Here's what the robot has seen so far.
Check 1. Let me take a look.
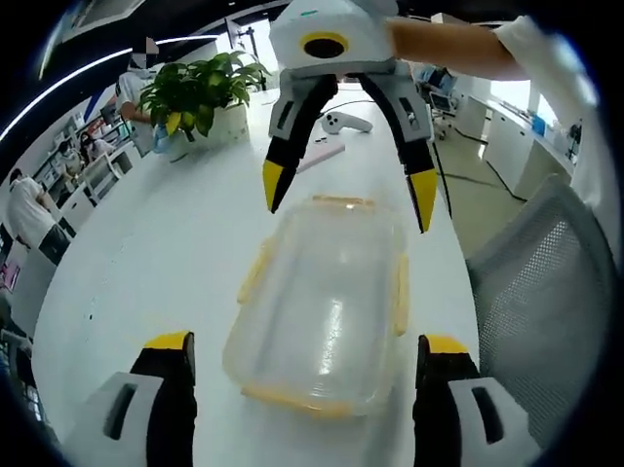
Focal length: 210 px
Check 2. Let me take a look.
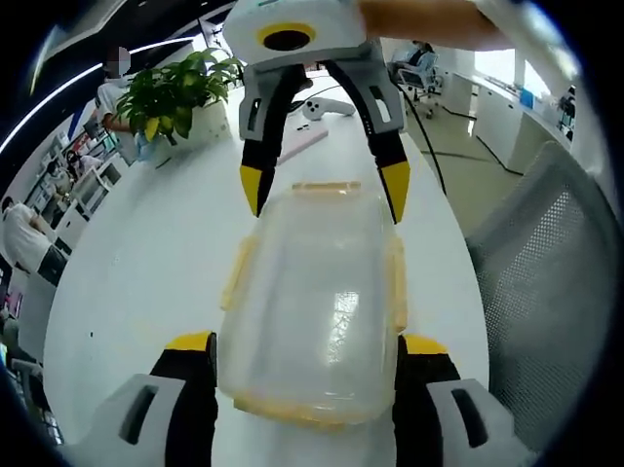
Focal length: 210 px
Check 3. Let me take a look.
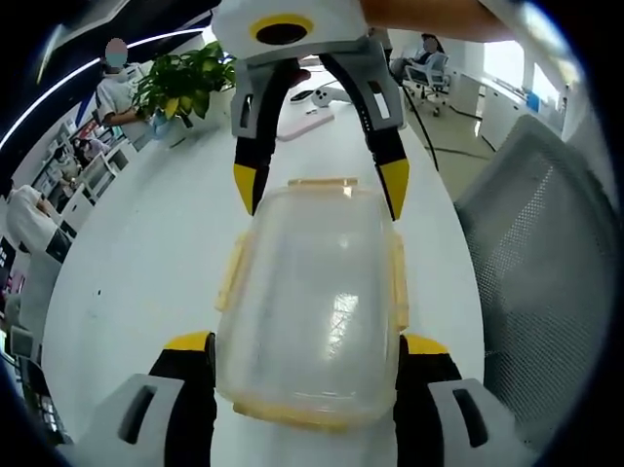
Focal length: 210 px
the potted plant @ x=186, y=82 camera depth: 34.8 centimetres
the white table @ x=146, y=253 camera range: 26.3 centimetres
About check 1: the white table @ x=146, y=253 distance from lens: 28.3 centimetres
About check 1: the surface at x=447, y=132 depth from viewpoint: 244.2 centimetres
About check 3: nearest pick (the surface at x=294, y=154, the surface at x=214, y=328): the surface at x=214, y=328
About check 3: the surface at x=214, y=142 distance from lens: 45.8 centimetres
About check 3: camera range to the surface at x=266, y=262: 17.5 centimetres
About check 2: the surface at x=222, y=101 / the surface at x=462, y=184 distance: 176.2 centimetres
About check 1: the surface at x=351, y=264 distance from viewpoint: 23.1 centimetres
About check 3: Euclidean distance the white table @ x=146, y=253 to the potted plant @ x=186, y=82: 44.8 centimetres
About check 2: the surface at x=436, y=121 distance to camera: 210.6 centimetres
